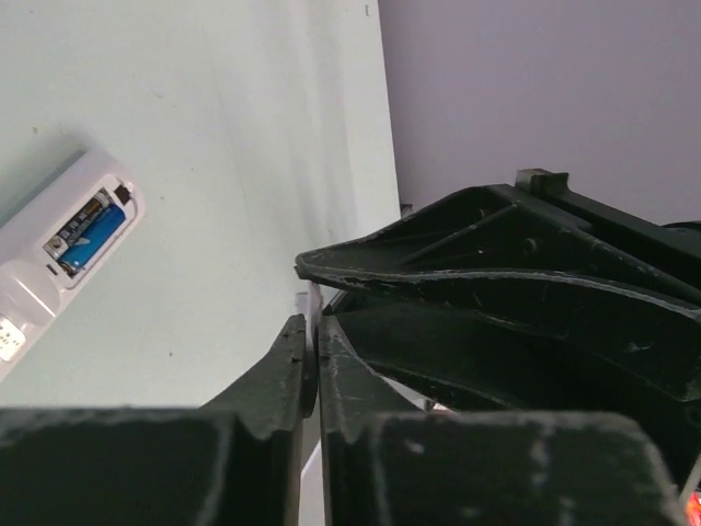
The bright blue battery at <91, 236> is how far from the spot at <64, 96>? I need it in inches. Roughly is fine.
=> 3
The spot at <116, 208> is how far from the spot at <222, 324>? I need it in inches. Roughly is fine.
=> 6
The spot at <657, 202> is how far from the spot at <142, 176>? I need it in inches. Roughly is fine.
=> 29
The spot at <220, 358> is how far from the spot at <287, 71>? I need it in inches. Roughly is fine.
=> 11
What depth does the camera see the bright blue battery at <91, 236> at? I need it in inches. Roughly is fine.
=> 9
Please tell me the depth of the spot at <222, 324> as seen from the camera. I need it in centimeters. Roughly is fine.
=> 35
